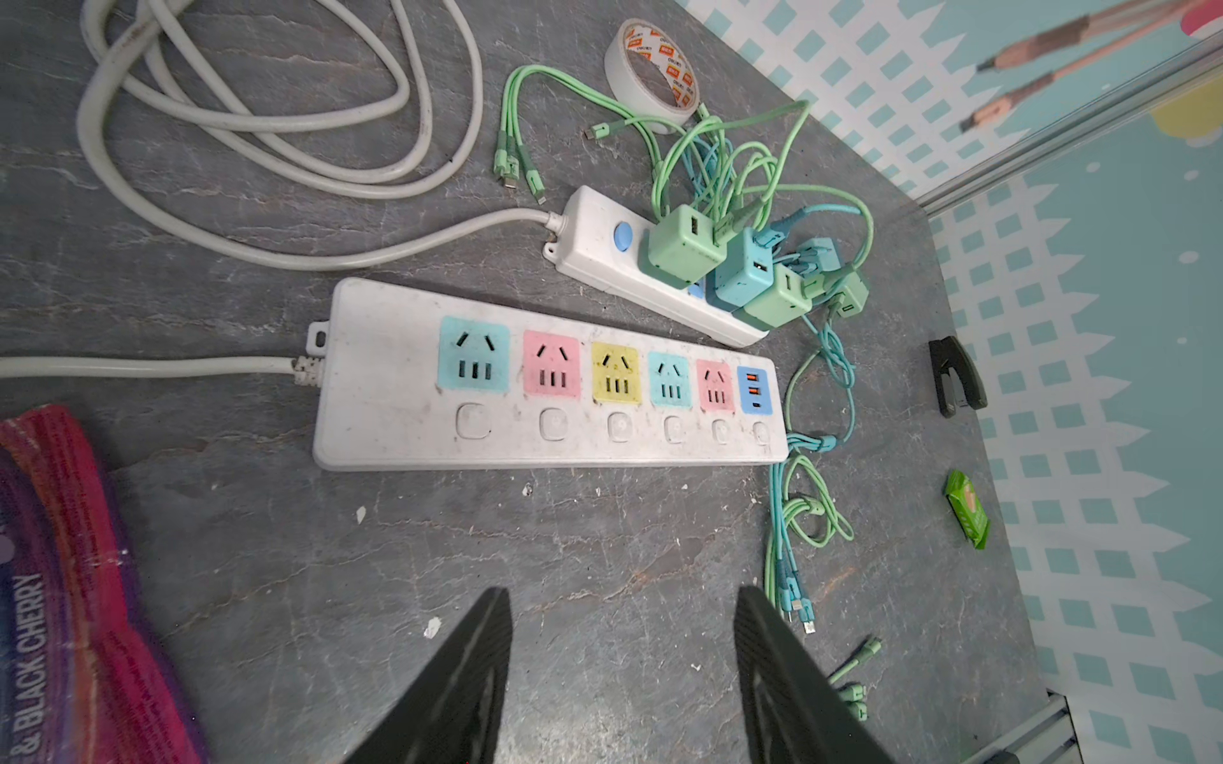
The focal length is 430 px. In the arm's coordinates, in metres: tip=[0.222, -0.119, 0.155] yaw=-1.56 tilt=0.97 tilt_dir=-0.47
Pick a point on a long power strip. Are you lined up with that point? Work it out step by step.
Long power strip: pixel (383, 370)
Going straight down, the gripper lands at: (453, 573)
Offset right in the picture: about -0.047 m
Offset up in the picture: about 0.080 m
Picture right, in the arm's axes = (cos(yaw), sin(yaw)) = (cos(-1.56), sin(-1.56)) = (0.011, -1.000)
Picture up, in the arm's axes = (-sin(yaw), cos(yaw)) = (1.000, 0.011)
Move = offset right * picture right + offset up * picture up = -0.047 * (0.011, -1.000) + 0.080 * (1.000, 0.011) = (0.079, 0.048) m
Goal = tip + move = (0.222, -0.119) + (0.079, 0.048) = (0.301, -0.071) m
Distance to move = sqrt(0.079^2 + 0.048^2) = 0.092 m
Lined up (within 0.02 m)? 0.092 >= 0.02, so no
